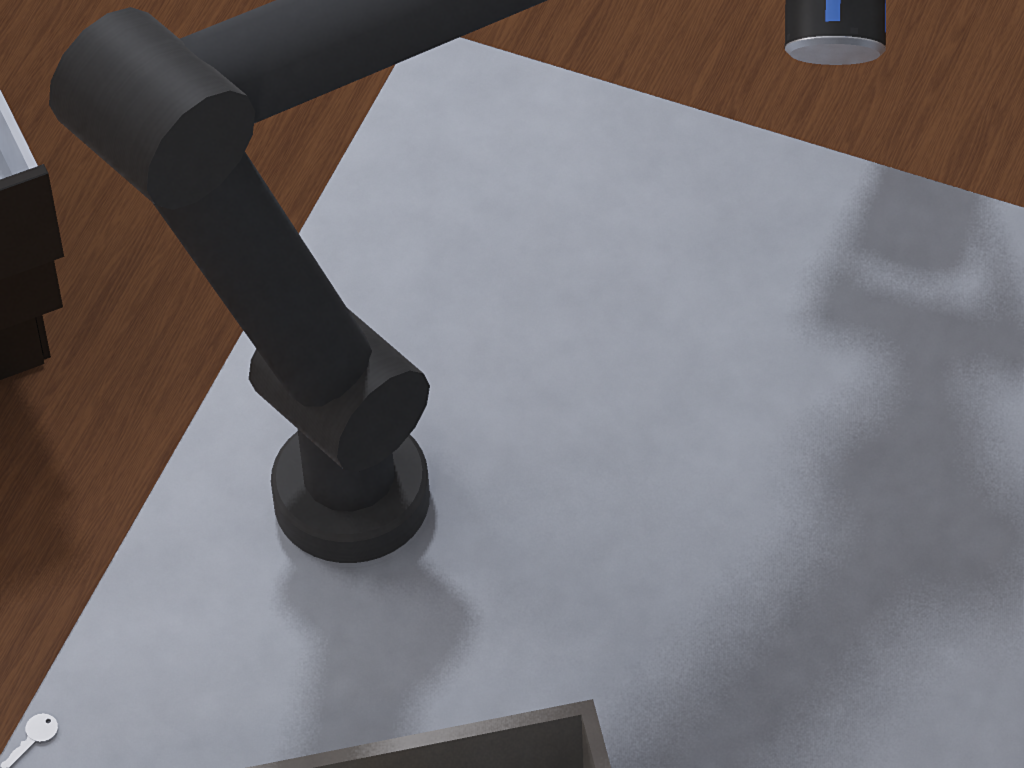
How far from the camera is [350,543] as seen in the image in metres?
3.035

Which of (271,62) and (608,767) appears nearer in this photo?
(271,62)

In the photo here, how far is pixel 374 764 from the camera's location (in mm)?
2885

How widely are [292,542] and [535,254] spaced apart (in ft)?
1.036

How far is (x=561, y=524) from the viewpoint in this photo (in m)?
3.074

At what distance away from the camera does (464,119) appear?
10.832 feet

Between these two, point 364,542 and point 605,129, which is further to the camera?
point 605,129

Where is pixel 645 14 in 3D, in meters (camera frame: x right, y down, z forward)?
(0.142, -0.392, 4.521)

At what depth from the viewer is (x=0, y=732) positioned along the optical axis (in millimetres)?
4016

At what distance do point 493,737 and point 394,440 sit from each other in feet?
0.757

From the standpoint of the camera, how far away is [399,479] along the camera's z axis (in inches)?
120.43

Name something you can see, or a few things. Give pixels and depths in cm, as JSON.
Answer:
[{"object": "key", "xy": [34, 735], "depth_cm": 297.8}]

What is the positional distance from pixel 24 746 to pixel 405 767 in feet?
0.915

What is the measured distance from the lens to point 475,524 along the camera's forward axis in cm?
307.6

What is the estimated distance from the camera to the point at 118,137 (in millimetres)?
2571

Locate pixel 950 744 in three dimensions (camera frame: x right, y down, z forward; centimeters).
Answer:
(30.4, 25.0, 295.4)

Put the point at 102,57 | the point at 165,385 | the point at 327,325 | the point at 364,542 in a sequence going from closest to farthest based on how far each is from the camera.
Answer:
the point at 102,57 < the point at 327,325 < the point at 364,542 < the point at 165,385

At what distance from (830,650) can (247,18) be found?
673mm
